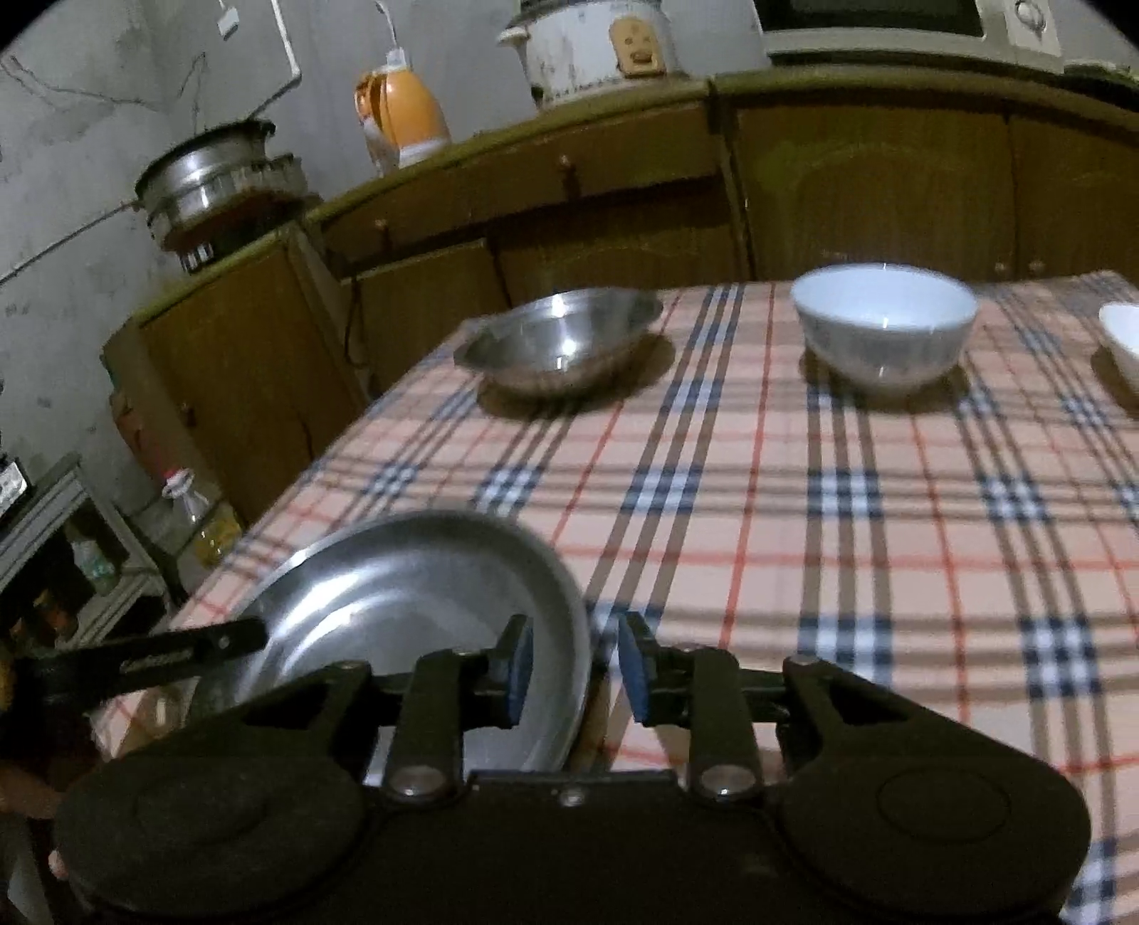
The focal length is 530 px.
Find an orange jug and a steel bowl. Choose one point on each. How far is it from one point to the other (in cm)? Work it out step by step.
Orange jug: at (403, 117), depth ≈ 72.1 cm
Steel bowl: at (562, 342), depth ≈ 43.1 cm
Difference in the image plane ≈ 61.2 cm
Depth difference = 72.1 − 43.1 = 29.0 cm
Straight-line distance = √(difference in the image plane² + depth difference²) = √(61.2² + 29.0²) = 67.7 cm
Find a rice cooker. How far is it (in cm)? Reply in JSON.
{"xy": [590, 50], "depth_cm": 58.4}
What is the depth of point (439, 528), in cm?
24.1
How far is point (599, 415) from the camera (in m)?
0.358
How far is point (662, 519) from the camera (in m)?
0.265
